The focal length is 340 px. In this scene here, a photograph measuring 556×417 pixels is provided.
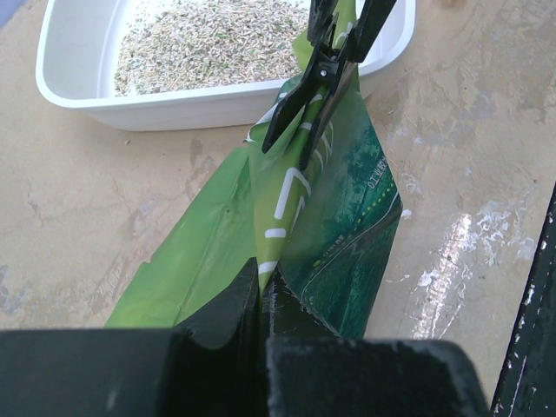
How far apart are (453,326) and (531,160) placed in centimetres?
16.9

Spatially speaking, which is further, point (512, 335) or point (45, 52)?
point (45, 52)

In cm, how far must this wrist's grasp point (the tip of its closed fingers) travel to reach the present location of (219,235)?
3.8

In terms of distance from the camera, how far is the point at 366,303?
0.752ft

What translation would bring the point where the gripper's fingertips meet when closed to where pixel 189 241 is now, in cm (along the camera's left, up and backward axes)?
(4.1, 0.8, -2.9)

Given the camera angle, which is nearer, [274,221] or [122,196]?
[274,221]

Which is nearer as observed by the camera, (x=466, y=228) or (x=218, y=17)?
(x=466, y=228)

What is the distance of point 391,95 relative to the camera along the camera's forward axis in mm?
348

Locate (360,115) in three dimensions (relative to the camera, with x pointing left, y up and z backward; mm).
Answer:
(-45, 56, -197)

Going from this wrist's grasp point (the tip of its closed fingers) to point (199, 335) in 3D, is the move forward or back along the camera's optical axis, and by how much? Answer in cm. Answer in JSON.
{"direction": "back", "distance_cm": 7.9}

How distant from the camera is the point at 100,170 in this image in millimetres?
368

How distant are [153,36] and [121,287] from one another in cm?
30.4

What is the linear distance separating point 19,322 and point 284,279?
0.34 metres

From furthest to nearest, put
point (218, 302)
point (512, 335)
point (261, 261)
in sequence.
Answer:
1. point (512, 335)
2. point (261, 261)
3. point (218, 302)

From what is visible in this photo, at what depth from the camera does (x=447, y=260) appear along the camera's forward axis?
0.29m

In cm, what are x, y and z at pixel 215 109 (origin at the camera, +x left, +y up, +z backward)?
(6.2, 9.3, -30.8)

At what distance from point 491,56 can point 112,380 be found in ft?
1.41

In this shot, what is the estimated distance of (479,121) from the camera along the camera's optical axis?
32.6 cm

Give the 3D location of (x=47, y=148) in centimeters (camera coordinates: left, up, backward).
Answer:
(27.4, 7.3, -38.9)

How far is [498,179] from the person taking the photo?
30.5 cm

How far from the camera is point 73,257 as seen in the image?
338 mm

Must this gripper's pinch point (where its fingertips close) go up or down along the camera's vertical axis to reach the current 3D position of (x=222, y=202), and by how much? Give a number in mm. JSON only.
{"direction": "up", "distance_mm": 29}

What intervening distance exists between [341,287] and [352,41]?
0.14 m

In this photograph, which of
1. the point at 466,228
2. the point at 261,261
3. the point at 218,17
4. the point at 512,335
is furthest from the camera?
the point at 218,17

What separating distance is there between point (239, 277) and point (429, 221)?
0.774ft

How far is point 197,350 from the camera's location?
41 mm

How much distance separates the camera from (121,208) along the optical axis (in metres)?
0.35
